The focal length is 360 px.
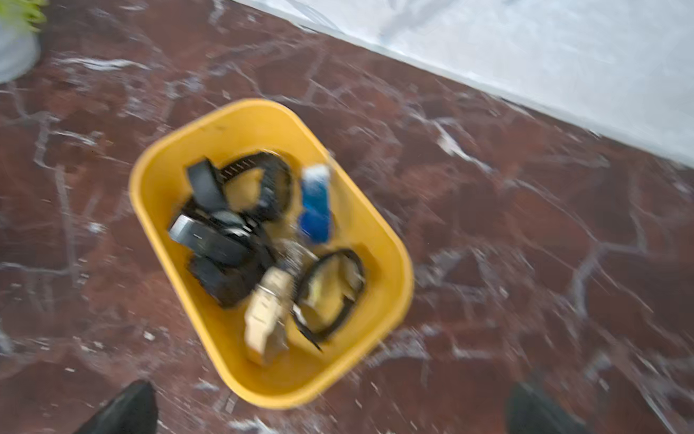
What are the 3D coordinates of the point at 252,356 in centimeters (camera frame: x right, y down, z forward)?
(-7.8, 10.5, 29.5)

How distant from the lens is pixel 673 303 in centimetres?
37.2

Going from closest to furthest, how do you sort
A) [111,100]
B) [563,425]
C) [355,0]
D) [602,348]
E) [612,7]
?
[563,425], [602,348], [612,7], [111,100], [355,0]

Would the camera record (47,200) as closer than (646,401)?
No

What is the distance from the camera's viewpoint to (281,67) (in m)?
0.463

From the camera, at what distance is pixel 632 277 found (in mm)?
380

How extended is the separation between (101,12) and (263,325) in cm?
50.1

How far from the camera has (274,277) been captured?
0.924 feet

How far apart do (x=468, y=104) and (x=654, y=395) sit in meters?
0.326

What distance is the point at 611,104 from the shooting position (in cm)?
46.0

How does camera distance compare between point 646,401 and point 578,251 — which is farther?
point 578,251

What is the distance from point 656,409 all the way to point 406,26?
1.524 feet

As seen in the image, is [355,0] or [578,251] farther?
[355,0]

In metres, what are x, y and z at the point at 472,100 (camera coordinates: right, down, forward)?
(0.162, -0.142, 0.465)

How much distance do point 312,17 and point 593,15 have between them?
1.170 ft

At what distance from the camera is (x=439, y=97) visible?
46.3 cm

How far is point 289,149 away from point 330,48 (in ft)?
0.615

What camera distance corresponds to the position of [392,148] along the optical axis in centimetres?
42.3

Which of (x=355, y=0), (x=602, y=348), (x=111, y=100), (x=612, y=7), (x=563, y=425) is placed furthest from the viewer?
(x=355, y=0)

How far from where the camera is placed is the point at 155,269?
13.36 inches

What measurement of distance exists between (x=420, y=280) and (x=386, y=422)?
119 millimetres

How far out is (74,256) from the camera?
33.7 cm

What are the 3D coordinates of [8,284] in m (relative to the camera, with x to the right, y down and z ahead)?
(-0.316, 0.058, 0.320)
